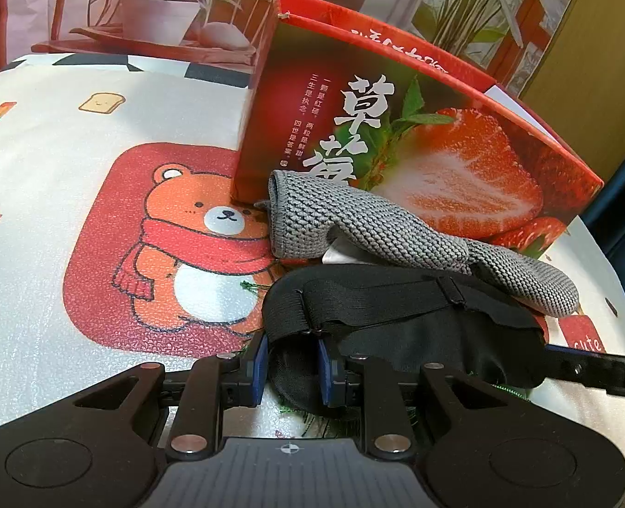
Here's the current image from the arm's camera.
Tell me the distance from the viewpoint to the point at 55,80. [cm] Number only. 27.7
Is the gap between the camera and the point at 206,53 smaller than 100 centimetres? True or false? True.
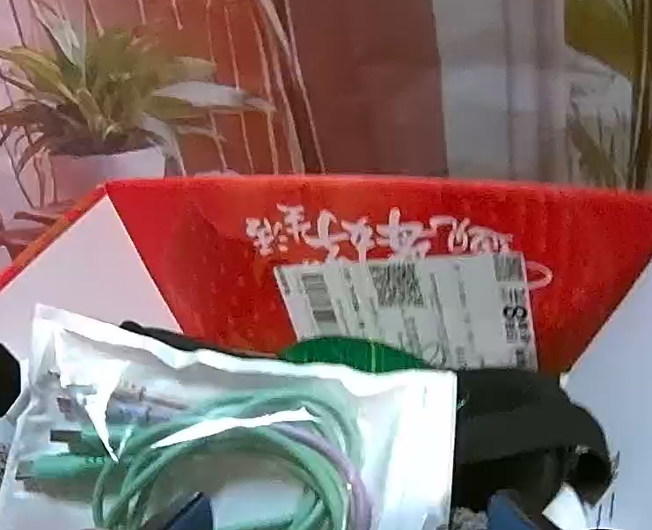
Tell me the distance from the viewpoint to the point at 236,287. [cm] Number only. 36.2
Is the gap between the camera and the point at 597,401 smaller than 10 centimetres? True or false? False.
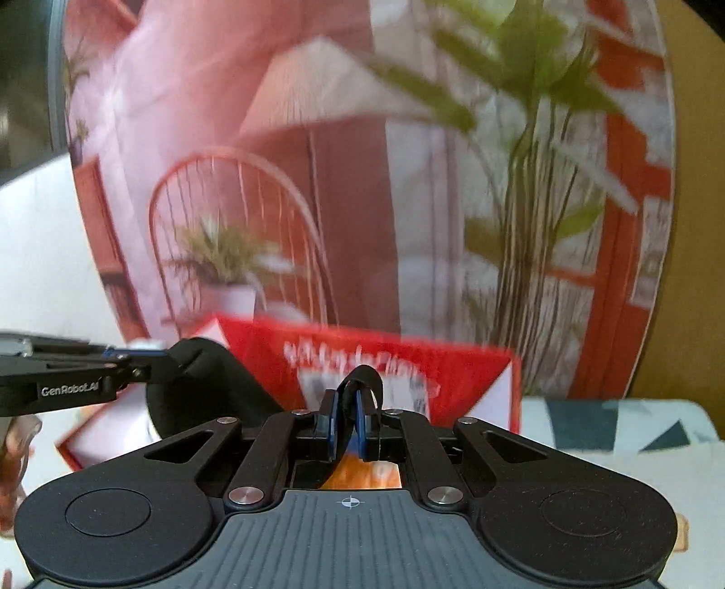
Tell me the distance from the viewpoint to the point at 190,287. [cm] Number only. 64.6
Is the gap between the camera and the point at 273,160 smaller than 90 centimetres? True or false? True.
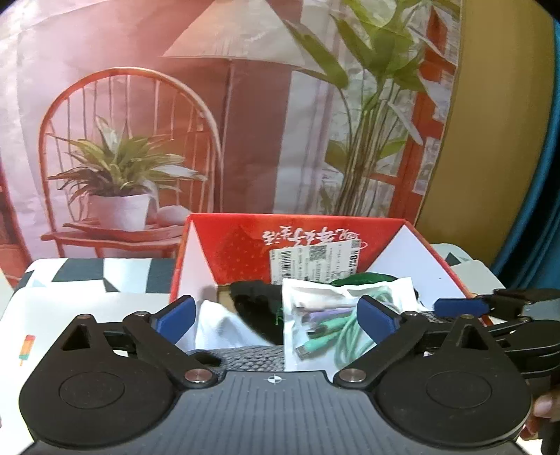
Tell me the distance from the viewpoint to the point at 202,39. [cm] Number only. 33.3
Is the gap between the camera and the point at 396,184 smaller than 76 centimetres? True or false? True.
